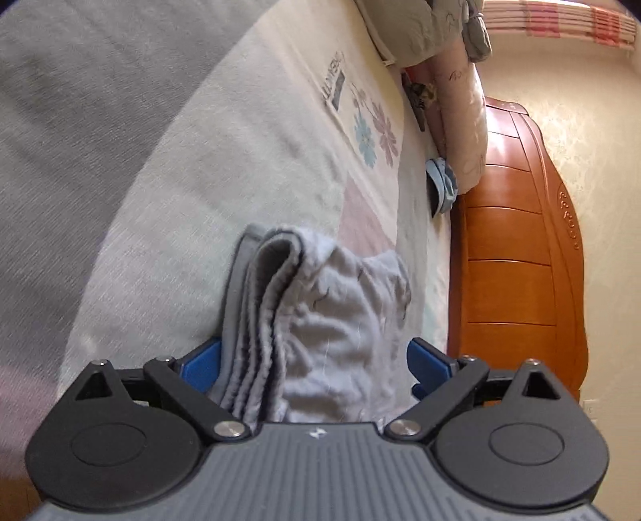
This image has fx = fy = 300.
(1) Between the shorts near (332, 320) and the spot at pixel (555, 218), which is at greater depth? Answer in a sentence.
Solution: I think the spot at pixel (555, 218).
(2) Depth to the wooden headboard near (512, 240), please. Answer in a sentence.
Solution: The wooden headboard near (512, 240) sits about 1059 mm away.
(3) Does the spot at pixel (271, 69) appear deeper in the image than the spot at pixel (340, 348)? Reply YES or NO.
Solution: NO
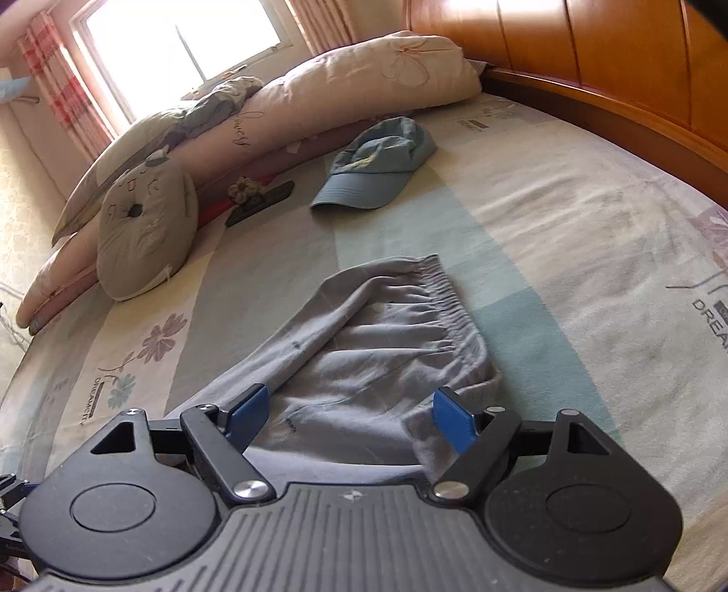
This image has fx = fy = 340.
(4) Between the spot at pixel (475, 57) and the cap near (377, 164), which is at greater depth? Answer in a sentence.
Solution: I think the spot at pixel (475, 57).
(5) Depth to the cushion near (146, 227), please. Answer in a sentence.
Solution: The cushion near (146, 227) sits about 610 mm away.
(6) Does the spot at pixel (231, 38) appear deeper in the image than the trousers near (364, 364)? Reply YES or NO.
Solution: YES
